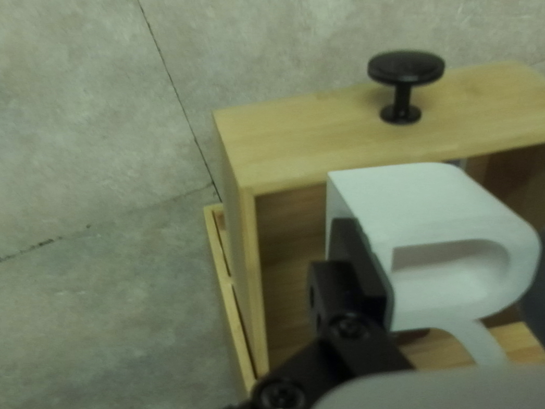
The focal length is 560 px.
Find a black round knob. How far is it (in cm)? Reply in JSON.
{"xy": [401, 69], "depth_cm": 22.1}
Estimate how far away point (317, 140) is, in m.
0.234
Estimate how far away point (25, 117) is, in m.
0.337
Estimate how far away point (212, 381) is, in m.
0.540
